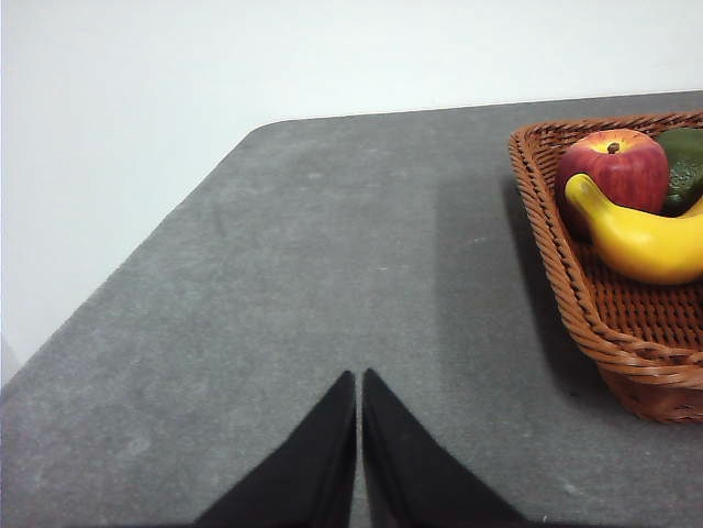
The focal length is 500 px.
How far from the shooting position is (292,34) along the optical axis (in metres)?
0.674

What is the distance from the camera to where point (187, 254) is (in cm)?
42.6

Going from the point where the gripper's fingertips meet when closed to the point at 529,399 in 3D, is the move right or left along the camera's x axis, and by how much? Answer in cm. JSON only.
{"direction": "right", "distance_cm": 8.7}

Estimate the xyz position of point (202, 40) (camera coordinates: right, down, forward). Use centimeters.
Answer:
(-21.8, -31.1, 69.5)

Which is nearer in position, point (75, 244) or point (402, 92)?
point (402, 92)

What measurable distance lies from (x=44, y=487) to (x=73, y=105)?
0.686 meters

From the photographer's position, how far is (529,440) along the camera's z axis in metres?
0.238

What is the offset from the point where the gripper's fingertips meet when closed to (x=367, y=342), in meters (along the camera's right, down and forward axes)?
(0.004, 0.018, 0.184)

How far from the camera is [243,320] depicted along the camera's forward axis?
34.0 centimetres

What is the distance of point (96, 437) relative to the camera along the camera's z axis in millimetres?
268

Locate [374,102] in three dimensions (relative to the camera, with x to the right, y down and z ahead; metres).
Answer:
(0.020, -0.228, 0.703)

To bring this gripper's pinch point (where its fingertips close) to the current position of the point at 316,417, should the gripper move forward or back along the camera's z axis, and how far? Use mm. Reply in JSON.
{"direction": "back", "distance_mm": 26}

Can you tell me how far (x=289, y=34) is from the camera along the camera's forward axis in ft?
2.211

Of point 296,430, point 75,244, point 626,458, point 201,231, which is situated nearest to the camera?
point 296,430

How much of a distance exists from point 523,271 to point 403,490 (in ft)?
0.990

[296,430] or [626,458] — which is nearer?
[296,430]

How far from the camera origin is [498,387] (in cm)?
26.7

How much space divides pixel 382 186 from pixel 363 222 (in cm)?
7.7

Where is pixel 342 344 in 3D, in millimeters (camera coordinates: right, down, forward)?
(-11, 50, 309)

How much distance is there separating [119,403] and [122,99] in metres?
0.607

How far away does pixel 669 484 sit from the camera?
212mm

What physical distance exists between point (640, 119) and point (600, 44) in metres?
0.294

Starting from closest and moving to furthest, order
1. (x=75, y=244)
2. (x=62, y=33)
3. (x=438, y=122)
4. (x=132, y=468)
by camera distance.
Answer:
(x=132, y=468) → (x=438, y=122) → (x=62, y=33) → (x=75, y=244)

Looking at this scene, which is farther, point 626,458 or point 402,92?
point 402,92

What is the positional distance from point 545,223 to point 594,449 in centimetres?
12.2

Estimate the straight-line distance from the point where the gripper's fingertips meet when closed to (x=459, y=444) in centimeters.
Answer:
13.8

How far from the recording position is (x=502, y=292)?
13.20 inches
